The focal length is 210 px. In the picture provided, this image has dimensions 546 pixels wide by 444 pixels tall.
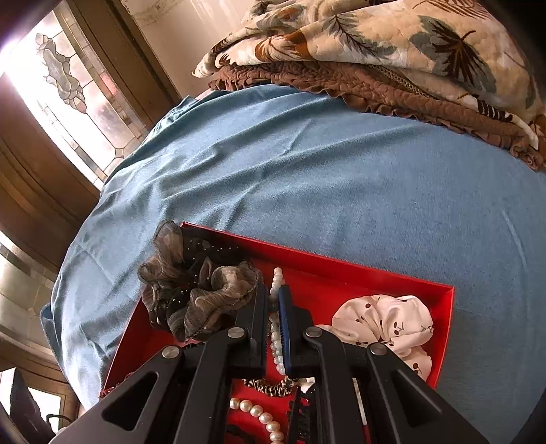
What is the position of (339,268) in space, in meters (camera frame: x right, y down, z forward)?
(0.047, 0.022, 0.136)

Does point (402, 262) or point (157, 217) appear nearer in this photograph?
point (402, 262)

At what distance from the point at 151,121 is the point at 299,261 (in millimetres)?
1002

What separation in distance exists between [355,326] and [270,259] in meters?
0.086

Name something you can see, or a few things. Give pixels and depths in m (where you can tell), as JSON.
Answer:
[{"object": "quilt", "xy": [375, 51]}, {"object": "strand", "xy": [275, 283]}, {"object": "white scrunchie", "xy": [385, 324], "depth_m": 0.102}]

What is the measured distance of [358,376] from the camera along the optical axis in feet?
0.208

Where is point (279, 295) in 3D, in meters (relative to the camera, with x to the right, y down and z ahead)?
(0.006, 0.033, 0.112)

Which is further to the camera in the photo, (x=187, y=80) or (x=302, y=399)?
(x=187, y=80)

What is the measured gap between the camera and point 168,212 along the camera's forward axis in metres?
0.252

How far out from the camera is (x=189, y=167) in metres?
0.299

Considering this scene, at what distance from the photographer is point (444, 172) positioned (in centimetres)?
17.5

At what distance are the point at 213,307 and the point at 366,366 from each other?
9.7cm

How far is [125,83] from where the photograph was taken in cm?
56.3

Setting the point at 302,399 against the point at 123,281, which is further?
the point at 123,281

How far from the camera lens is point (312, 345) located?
7.3 centimetres

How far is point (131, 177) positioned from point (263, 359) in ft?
1.544

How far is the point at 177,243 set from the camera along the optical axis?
5.96 inches

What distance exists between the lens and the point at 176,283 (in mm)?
144
